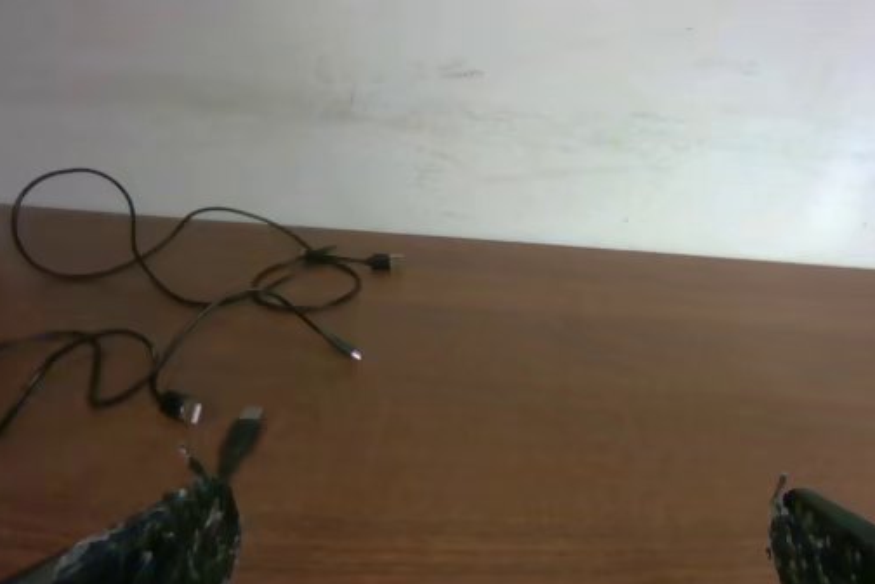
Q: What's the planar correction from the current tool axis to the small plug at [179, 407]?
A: Left: 211 millimetres, then down: 133 millimetres.
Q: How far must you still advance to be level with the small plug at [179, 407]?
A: 216 millimetres.
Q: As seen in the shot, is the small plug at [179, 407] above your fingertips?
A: Yes.
